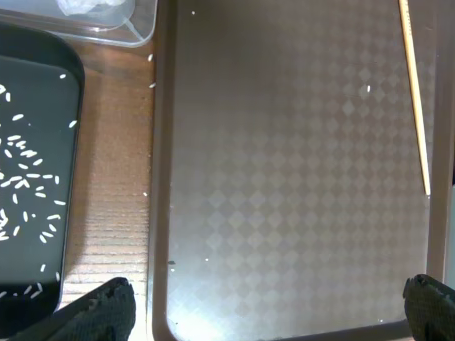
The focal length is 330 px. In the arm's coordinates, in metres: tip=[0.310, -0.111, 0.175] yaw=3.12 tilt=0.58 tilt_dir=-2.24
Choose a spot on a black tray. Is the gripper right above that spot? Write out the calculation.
Black tray: pixel (30, 57)
Spot straight below the gripper: (185, 218)
Gap right in the picture ≈ -0.107 m
Gap up in the picture ≈ 0.116 m
Picture right, in the arm's axes = (cos(yaw), sin(yaw)) = (cos(3.12), sin(3.12)) = (-1.000, 0.022)
Picture up, in the arm's axes = (-sin(yaw), cos(yaw)) = (-0.022, -1.000)
Move = gap right × picture right + gap up × picture up = -0.107 × (-1.000, 0.022) + 0.116 × (-0.022, -1.000) = (0.104, -0.118) m
Target = tip + move = (0.310, -0.111) + (0.104, -0.118) = (0.414, -0.229) m
Length of the move = √(0.104² + (-0.118)²) = 0.157 m
Lined up (within 0.02 m)? 0.157 ≥ 0.02, so no
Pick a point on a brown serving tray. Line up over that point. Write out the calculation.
Brown serving tray: pixel (295, 218)
Spot straight below the gripper: (185, 218)
Gap right in the picture ≈ 0.098 m
Gap up in the picture ≈ -0.003 m
Picture right, in the arm's axes = (cos(yaw), sin(yaw)) = (cos(3.12), sin(3.12)) = (-1.000, 0.022)
Picture up, in the arm's axes = (-sin(yaw), cos(yaw)) = (-0.022, -1.000)
Move = gap right × picture right + gap up × picture up = 0.098 × (-1.000, 0.022) + (-0.003) × (-0.022, -1.000) = (-0.098, 0.005) m
Target = tip + move = (0.310, -0.111) + (-0.098, 0.005) = (0.212, -0.106) m
Length of the move = √((-0.098)² + 0.005²) = 0.098 m
Lined up to begin with (within 0.02 m)? 0.098 ≥ 0.02, so no
